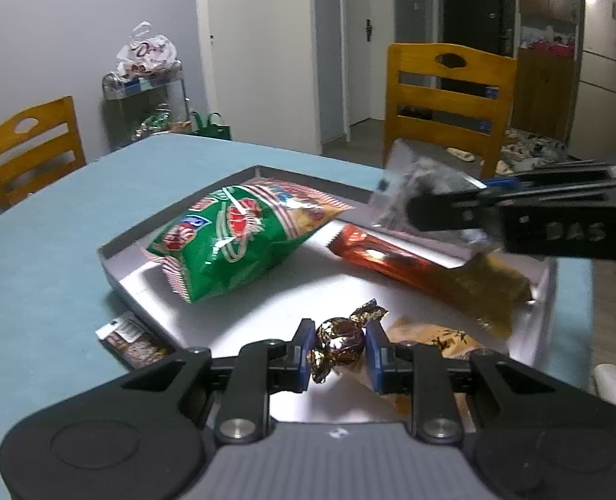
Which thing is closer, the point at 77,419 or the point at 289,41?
the point at 77,419

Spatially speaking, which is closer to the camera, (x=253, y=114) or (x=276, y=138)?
(x=253, y=114)

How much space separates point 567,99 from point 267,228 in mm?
3532

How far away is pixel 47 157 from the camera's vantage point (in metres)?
0.98

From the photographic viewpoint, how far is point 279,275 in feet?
0.84

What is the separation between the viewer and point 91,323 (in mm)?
233

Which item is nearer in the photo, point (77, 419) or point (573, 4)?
point (77, 419)

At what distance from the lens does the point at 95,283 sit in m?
0.27

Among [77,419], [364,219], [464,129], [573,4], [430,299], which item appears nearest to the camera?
[77,419]

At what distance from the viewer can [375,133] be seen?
2931mm

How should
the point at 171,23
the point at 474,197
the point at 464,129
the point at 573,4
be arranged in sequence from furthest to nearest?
the point at 573,4 → the point at 171,23 → the point at 464,129 → the point at 474,197

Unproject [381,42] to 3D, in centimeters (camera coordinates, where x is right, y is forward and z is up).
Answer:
(69.1, 291.4, 207.4)

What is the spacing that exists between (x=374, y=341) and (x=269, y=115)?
2353 mm

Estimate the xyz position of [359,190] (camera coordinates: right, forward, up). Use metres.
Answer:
(0.044, 0.289, 0.051)

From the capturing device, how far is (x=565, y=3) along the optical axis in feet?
6.28

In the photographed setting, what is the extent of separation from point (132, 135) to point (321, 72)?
1.51 metres

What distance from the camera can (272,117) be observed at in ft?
7.46

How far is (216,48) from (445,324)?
2026 mm

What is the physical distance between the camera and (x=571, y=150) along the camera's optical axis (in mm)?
2375

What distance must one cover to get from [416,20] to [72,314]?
13.226 feet

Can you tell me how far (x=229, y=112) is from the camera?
1.97m

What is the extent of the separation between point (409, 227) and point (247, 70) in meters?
2.13

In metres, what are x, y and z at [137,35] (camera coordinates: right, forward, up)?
(-0.706, 1.053, 0.844)
